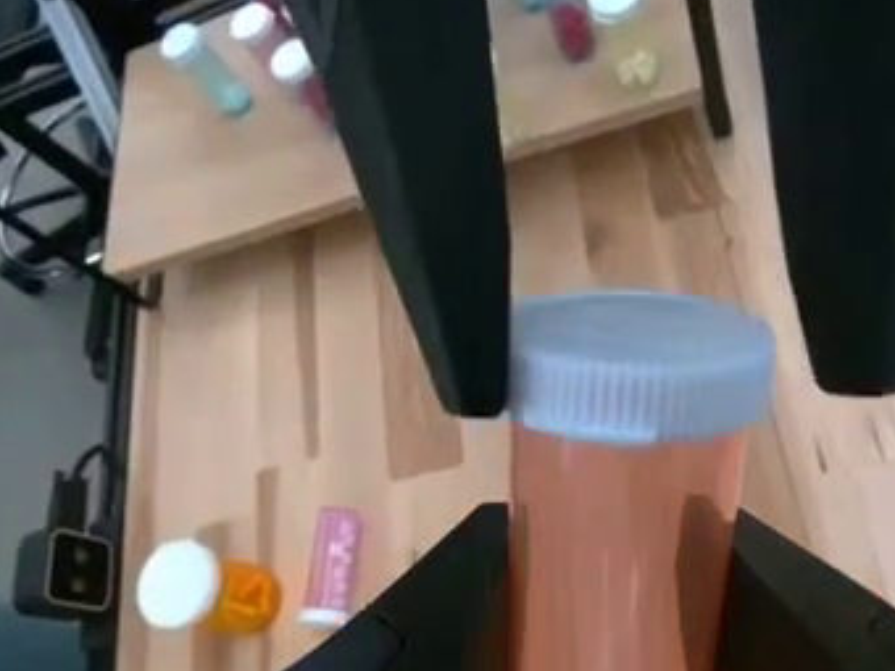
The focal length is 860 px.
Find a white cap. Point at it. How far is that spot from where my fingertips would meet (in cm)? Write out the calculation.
Where the fingertips would meet: at (597, 541), depth ~ 10.9 cm
White cap: at (640, 367), depth ~ 7.5 cm
Forward = object depth - fingertip depth = 7.5 - 10.9 = -3.4 cm
Right of the fingertips ~ 0.1 cm
Down from the fingertips ~ -2.1 cm
Straight-line distance = sqrt(forward**2 + right**2 + down**2) = sqrt((-3.4)**2 + 0.1**2 + (-2.1)**2) = 4.0 cm
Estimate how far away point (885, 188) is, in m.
0.08
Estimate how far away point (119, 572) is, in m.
0.52
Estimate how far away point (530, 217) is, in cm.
51.3
